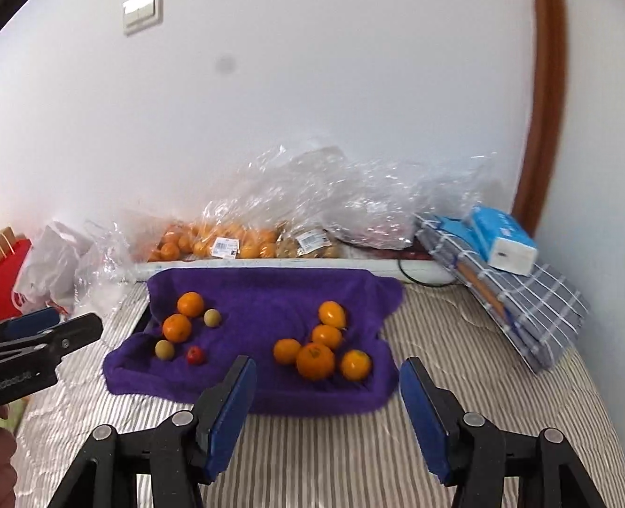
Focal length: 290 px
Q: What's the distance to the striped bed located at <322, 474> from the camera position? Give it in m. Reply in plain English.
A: The distance between the lens and the striped bed located at <322, 474> is 0.220 m.
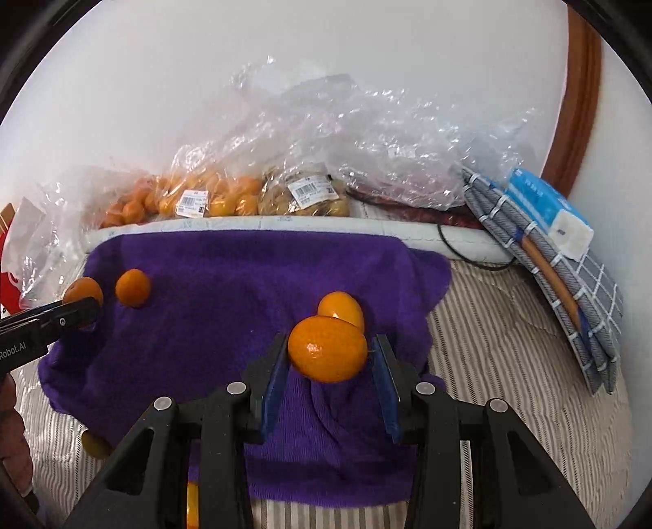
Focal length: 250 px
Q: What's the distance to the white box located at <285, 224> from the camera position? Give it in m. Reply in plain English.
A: The distance between the lens and the white box located at <285, 224> is 0.238 m.
